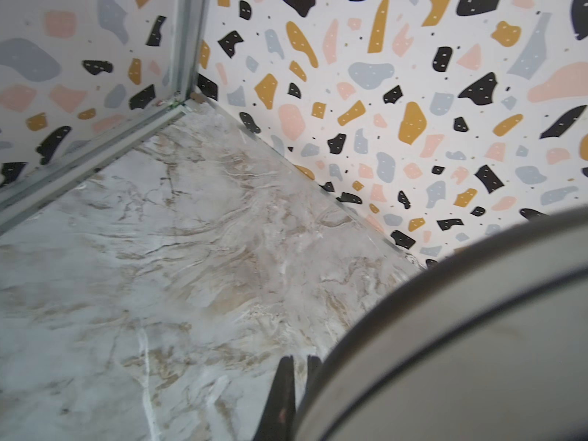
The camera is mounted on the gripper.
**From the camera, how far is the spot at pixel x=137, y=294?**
274mm

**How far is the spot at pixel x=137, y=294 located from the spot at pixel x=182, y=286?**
44mm

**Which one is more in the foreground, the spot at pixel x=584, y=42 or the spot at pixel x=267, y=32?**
The spot at pixel x=584, y=42

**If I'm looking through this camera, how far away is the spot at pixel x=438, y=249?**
528mm

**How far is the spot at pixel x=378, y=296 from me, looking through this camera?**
432mm

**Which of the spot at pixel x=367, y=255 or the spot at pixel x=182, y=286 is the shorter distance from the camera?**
The spot at pixel x=182, y=286

